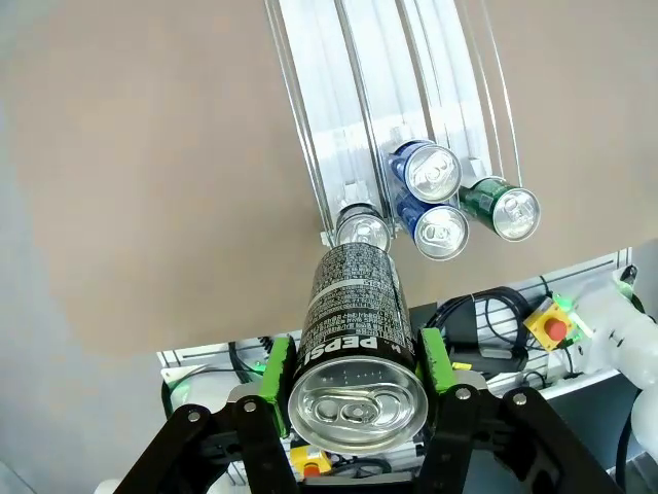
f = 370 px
From the viewpoint of this photo, the Pepsi can near 354,328 is 13.0 cm away.
Measured from the camera, the closer of the point at 376,77 and the point at 77,426 is the point at 376,77.
From the lens, the point at 65,24 is about 38.8 cm away.
As far as I can tell, the point at 618,77 is 39.0 cm from the camera.
Along the camera's viewing axis, the point at 291,143 is 44.4 cm out.
The distance between the camera and the point at 183,298 comes out to 51.6 cm.
The direct distance between the Pepsi can near 354,328 and the point at 77,426 works out to 257.1 cm.
